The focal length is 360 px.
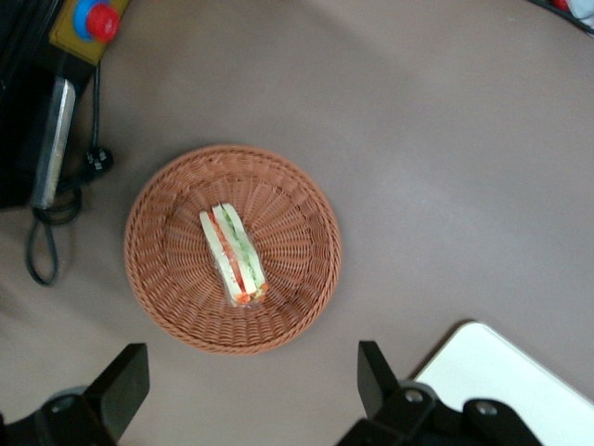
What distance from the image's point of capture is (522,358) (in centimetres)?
58.4

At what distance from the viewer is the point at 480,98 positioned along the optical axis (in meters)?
0.52

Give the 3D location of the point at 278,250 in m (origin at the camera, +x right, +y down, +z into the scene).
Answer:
(-0.030, 0.033, 0.530)

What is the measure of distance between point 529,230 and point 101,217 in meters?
0.65

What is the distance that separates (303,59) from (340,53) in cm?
5.2

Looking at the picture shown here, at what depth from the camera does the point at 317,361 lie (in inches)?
22.71

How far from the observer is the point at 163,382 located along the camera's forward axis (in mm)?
576

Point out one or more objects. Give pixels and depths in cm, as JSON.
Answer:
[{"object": "basket", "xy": [297, 224], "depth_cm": 52.5}, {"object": "sandwich", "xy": [234, 255], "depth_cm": 45.2}, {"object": "tray", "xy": [502, 380], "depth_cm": 59.0}]

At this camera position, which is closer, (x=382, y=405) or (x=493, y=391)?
(x=382, y=405)

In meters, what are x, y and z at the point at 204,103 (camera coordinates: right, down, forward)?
(-0.134, -0.175, 0.506)

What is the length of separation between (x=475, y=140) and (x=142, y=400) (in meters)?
0.54

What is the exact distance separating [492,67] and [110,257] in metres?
0.62

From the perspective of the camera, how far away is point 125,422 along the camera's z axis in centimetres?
12.2

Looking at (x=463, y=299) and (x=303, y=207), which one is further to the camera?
(x=463, y=299)

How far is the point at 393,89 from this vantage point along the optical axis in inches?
20.09

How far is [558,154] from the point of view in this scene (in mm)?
532

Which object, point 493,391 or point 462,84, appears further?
point 493,391

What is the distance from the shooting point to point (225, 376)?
57.7 centimetres
